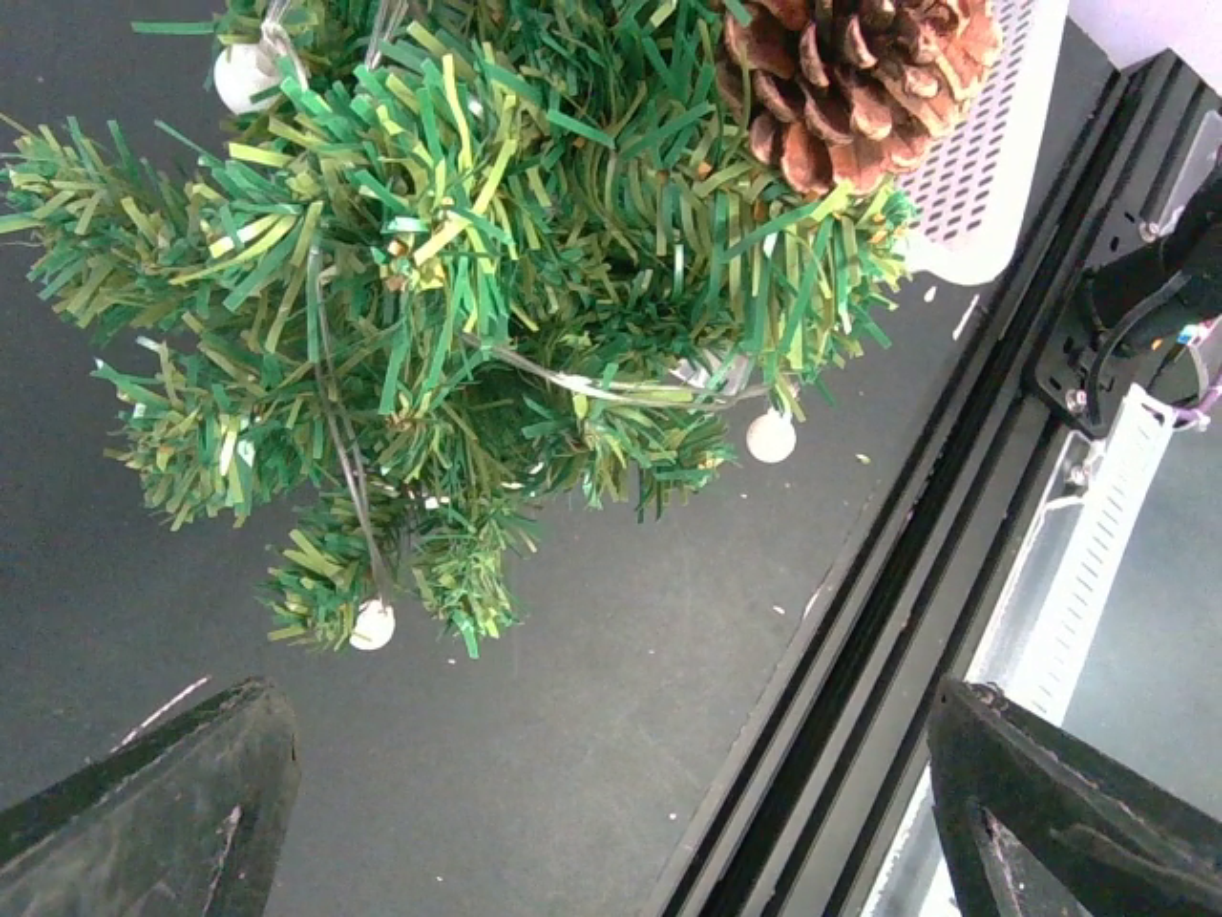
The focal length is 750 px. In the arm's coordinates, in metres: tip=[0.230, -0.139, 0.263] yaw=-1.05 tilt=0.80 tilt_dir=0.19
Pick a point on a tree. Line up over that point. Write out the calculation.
Tree: at (480, 287)
Spot straight below the gripper: (436, 702)
Error right in the image ≈ -0.020 m (measured in the arm's xy plane; from this camera angle, the point appears right of the landing spot)
Error up in the image ≈ 0.065 m
Image right, in the arm's axes = (cos(yaw), sin(yaw)) = (cos(-1.05), sin(-1.05)) = (0.498, -0.867)
Image up, in the arm's axes = (-sin(yaw), cos(yaw)) = (0.867, 0.498)
Move = error right × image right + error up × image up = -0.020 × (0.498, -0.867) + 0.065 × (0.867, 0.498) = (0.046, 0.050) m
Target = tip + move = (0.230, -0.139) + (0.046, 0.050) = (0.276, -0.089) m
Length of the move = √(0.046² + 0.050²) = 0.068 m
Lined up already (within 0.02 m)? 0.068 ≥ 0.02, so no
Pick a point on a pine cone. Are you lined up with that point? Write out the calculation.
Pine cone: at (860, 79)
Spot straight below the gripper: (436, 702)
Error right in the image ≈ 0.027 m
Error up in the image ≈ 0.087 m
Image right, in the arm's axes = (cos(yaw), sin(yaw)) = (cos(-1.05), sin(-1.05)) = (0.498, -0.867)
Image up, in the arm's axes = (-sin(yaw), cos(yaw)) = (0.867, 0.498)
Move = error right × image right + error up × image up = 0.027 × (0.498, -0.867) + 0.087 × (0.867, 0.498) = (0.089, 0.020) m
Target = tip + move = (0.230, -0.139) + (0.089, 0.020) = (0.319, -0.119) m
Length of the move = √(0.089² + 0.020²) = 0.091 m
Lined up (within 0.02 m)? 0.091 ≥ 0.02, so no
